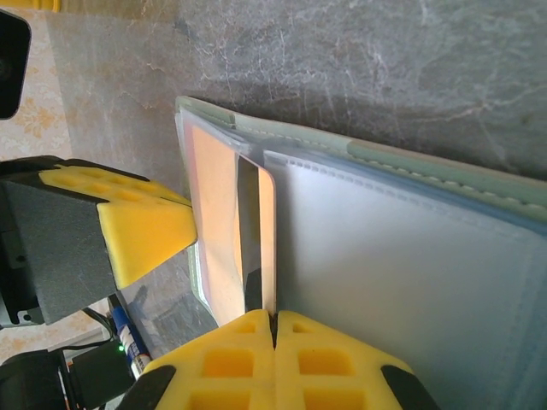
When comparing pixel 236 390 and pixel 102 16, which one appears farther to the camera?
pixel 102 16

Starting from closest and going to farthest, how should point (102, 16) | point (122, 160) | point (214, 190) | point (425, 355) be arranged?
1. point (425, 355)
2. point (214, 190)
3. point (102, 16)
4. point (122, 160)

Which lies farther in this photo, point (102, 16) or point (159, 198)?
point (102, 16)

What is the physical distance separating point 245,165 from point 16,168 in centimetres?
10.8

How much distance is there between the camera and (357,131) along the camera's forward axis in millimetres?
77

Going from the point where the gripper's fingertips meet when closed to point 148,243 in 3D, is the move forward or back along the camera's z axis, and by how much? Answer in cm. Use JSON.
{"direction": "forward", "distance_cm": 3.9}

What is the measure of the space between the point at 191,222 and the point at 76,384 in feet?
1.078

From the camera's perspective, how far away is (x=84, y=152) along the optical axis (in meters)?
0.404

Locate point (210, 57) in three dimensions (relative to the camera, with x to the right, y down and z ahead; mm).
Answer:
(-24, -52, 121)

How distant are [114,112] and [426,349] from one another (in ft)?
0.826

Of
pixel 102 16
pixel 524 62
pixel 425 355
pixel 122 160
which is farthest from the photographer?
pixel 122 160

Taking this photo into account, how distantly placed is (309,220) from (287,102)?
0.034 m

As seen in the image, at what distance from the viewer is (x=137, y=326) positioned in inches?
15.06

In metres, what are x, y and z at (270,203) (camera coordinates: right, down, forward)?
(-0.002, 0.000, 0.090)

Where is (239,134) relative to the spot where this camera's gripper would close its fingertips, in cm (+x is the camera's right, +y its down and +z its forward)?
(-1.2, -5.6, 1.2)

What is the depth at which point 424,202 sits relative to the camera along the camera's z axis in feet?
0.205

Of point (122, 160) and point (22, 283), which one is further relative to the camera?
point (122, 160)

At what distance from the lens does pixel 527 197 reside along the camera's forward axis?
52mm

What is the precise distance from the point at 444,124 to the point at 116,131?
249mm

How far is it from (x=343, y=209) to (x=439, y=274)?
0.079 feet

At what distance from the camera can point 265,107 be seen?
10.2 centimetres

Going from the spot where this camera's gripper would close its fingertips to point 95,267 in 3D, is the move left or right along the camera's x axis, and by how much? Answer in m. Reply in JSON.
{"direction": "left", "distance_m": 0.069}

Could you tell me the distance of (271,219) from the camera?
0.298 ft

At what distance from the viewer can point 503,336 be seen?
0.188 ft

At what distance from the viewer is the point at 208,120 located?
0.407ft

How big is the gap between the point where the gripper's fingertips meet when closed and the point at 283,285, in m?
0.012

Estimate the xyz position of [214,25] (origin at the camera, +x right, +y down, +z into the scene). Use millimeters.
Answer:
(-22, -61, 114)
